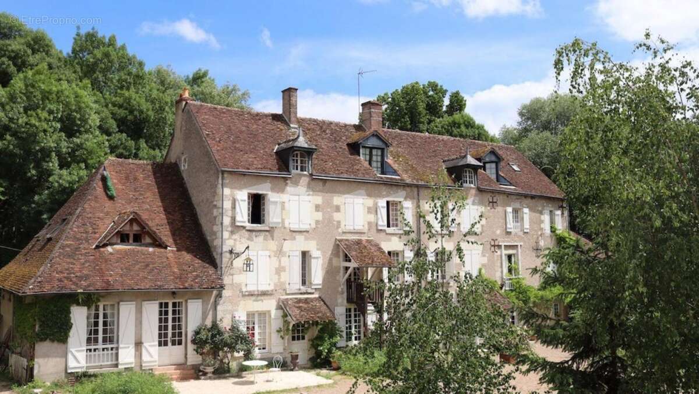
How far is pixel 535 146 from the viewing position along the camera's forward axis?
39.6 metres

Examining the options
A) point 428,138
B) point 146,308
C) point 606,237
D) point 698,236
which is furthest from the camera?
point 428,138

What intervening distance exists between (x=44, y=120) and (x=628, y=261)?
22546mm

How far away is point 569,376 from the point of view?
1066 centimetres

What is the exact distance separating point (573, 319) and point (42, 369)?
13.5 meters

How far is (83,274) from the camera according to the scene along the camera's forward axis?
17.0 metres

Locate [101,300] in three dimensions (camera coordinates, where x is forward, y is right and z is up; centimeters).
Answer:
(1736, -707, -294)

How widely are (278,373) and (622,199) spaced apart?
43.7ft

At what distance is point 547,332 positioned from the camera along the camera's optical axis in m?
11.2

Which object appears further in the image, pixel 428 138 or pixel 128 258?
pixel 428 138

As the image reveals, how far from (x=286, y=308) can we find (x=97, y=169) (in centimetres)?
793

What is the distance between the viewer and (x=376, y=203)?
22.5 metres

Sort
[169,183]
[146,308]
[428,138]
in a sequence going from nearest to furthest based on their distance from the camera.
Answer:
1. [146,308]
2. [169,183]
3. [428,138]

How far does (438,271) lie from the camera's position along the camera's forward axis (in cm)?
894

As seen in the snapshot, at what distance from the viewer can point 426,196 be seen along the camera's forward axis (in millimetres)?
23594

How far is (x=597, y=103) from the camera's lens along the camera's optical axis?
30.3ft

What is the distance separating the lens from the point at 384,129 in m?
27.0

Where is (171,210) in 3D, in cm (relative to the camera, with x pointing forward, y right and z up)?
(2044, -596, -46)

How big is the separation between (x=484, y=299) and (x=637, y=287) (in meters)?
1.98

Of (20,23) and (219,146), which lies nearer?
(219,146)

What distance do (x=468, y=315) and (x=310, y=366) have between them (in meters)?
12.6

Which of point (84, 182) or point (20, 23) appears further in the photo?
point (20, 23)

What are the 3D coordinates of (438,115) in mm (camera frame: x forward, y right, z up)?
(42125, 6132, 5649)
